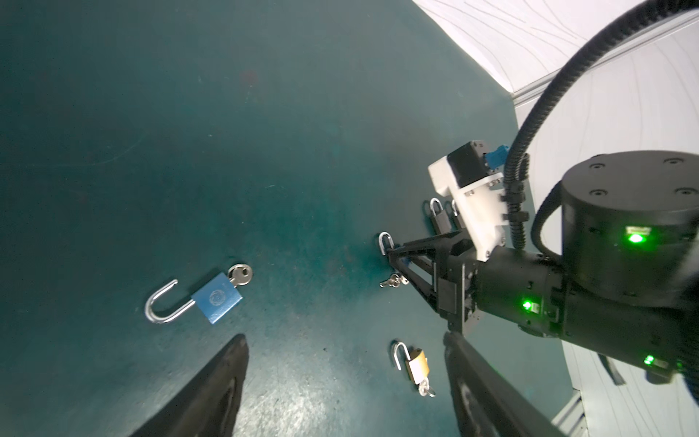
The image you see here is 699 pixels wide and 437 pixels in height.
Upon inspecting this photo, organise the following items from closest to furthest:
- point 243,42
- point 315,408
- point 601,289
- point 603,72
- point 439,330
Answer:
point 601,289, point 315,408, point 243,42, point 439,330, point 603,72

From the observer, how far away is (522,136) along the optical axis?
160 millimetres

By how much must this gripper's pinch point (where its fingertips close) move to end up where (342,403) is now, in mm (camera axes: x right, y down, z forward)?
(-2, 114, 129)

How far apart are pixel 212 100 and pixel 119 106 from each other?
0.061 m

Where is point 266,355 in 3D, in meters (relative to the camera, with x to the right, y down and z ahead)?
(-0.062, 0.108, 0.193)

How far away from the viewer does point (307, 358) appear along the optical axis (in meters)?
0.212

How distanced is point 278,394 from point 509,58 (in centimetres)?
79.0

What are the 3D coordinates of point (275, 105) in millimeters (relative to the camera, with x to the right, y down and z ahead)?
(-69, -95, 240)

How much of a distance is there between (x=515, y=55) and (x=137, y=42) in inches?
29.44

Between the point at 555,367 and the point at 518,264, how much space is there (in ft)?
1.709

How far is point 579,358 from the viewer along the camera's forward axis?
1.886 feet

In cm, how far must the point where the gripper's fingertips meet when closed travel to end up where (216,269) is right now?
13.2

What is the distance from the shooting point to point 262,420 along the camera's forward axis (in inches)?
7.21

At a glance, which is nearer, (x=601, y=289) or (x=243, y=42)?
(x=601, y=289)

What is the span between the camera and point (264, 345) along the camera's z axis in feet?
0.636

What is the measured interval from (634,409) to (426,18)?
2.815 feet

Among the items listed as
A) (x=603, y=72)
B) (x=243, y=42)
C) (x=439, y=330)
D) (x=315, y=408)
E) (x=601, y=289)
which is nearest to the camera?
(x=601, y=289)

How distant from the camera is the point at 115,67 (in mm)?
171

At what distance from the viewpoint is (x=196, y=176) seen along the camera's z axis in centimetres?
18.8

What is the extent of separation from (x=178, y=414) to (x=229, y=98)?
21.6 cm

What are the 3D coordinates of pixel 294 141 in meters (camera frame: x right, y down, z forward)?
(-0.051, -0.064, 0.246)

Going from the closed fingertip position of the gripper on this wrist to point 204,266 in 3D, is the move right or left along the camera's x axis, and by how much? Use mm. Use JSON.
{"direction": "left", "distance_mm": 103}

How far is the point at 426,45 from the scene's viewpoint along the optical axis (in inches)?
17.85

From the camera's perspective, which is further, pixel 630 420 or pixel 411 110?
pixel 630 420

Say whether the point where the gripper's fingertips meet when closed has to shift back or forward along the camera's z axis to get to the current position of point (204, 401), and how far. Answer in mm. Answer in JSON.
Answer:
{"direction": "back", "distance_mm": 27}

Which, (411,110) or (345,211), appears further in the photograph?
(411,110)

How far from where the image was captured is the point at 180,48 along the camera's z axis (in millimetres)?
199
